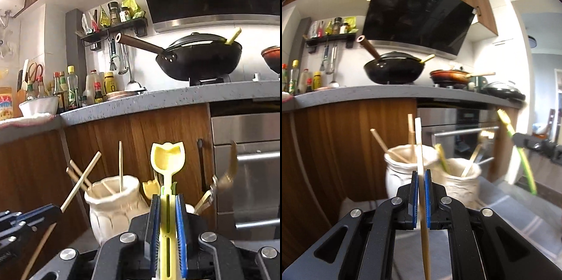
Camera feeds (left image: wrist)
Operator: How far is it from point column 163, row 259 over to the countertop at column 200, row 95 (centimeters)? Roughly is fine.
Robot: 41
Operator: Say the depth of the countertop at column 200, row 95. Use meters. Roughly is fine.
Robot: 0.44
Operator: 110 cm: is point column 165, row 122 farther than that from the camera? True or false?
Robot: False
